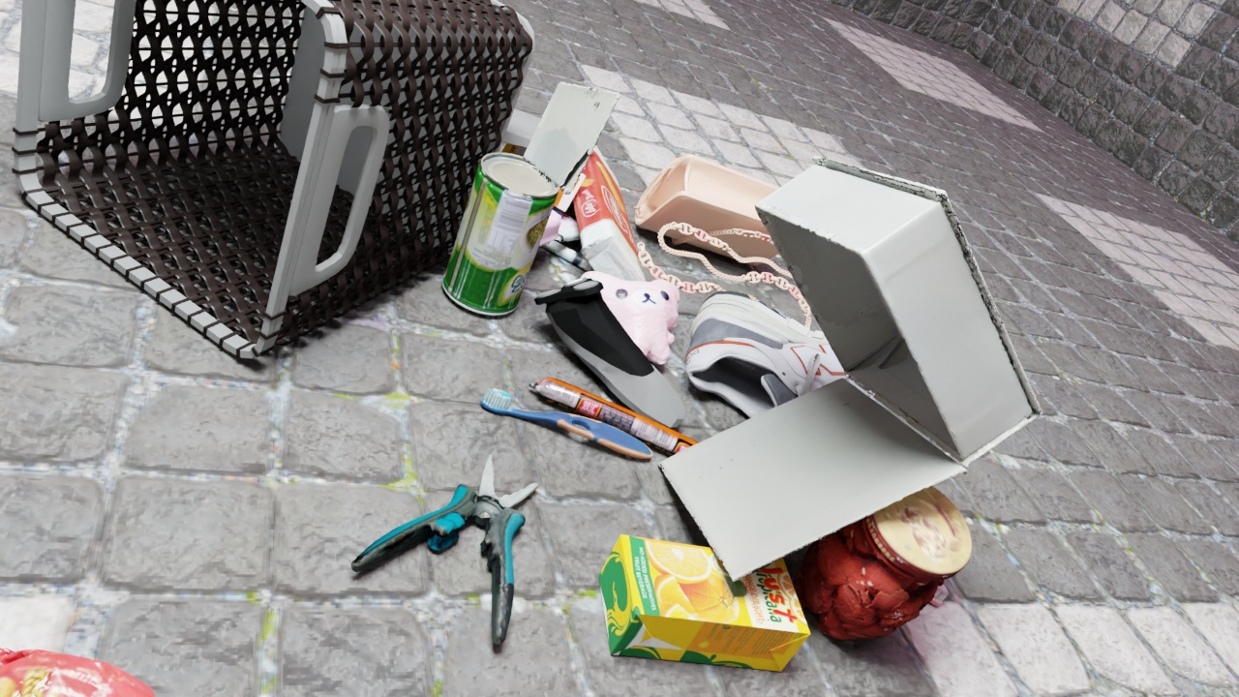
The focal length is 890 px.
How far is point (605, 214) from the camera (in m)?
0.877
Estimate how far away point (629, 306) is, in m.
0.756
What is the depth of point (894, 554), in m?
0.544
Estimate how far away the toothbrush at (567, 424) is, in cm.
65.8
